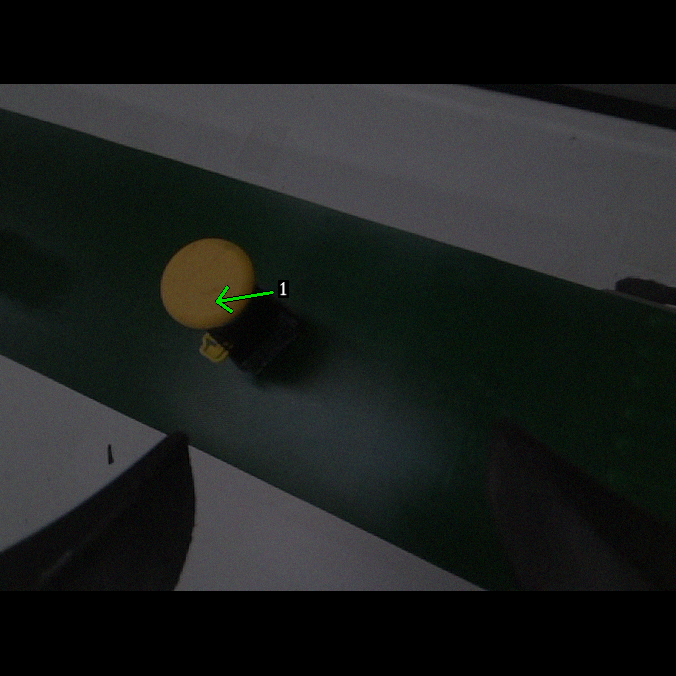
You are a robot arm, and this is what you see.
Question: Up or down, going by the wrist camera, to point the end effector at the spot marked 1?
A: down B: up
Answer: B: up

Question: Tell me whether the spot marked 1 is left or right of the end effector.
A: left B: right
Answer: A: left

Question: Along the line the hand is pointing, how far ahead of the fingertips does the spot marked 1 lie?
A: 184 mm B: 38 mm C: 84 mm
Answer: C: 84 mm

